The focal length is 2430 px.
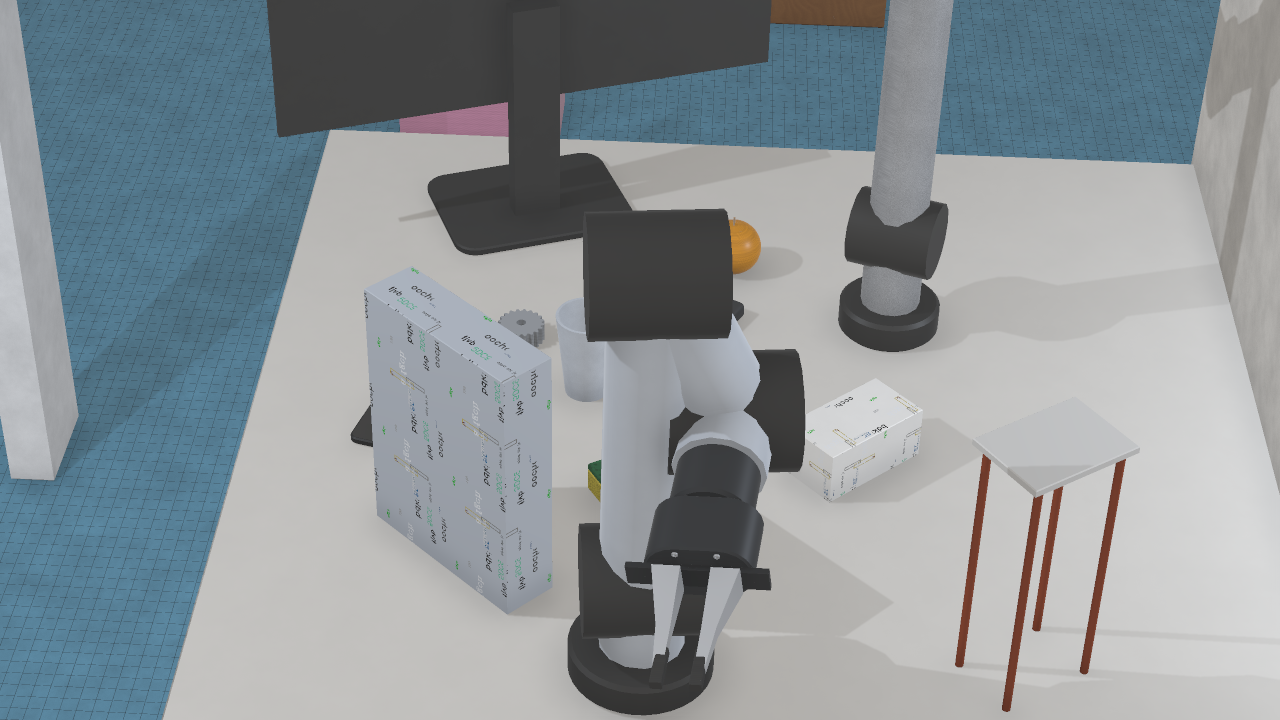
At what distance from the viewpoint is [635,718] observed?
2.216m

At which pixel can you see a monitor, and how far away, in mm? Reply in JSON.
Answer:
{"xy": [497, 64], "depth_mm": 2769}

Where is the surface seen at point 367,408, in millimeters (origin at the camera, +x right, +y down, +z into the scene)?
(-288, 51, 2568)

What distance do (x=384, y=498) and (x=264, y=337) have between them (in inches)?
69.55

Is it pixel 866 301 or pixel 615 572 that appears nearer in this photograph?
pixel 615 572

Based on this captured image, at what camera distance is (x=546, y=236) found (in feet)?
9.295

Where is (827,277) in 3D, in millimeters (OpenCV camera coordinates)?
(216, -95, 2794)

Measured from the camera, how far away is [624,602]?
2156mm

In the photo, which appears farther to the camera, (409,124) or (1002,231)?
(409,124)

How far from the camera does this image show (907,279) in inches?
104.27

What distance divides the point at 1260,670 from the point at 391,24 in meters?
1.162

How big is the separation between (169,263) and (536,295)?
1706 millimetres

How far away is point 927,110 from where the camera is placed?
2.529m

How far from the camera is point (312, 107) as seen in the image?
2722 mm

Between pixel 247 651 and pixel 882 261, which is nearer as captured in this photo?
pixel 247 651

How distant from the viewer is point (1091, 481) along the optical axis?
2.504 metres

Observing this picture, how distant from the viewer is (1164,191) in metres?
2.957

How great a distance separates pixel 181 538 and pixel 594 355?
1352 mm
